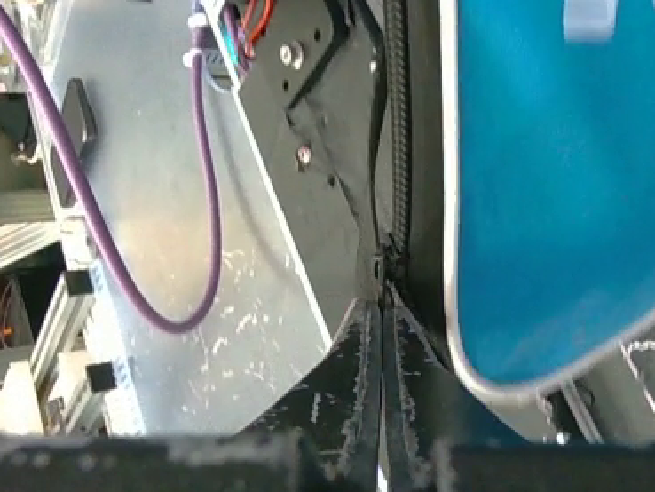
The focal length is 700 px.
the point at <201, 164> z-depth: 51.1 centimeters.
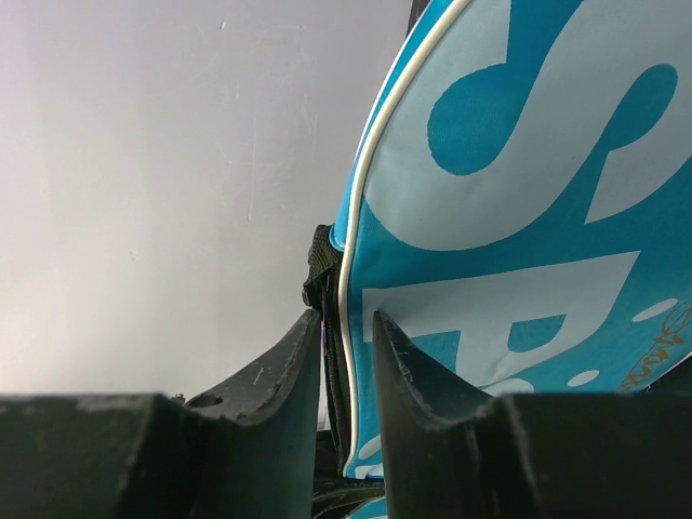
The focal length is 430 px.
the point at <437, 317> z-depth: 15.0 centimeters.
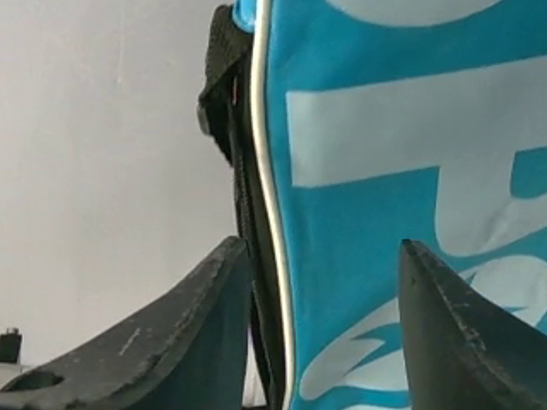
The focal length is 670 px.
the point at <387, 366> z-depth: 25.9 centimeters.
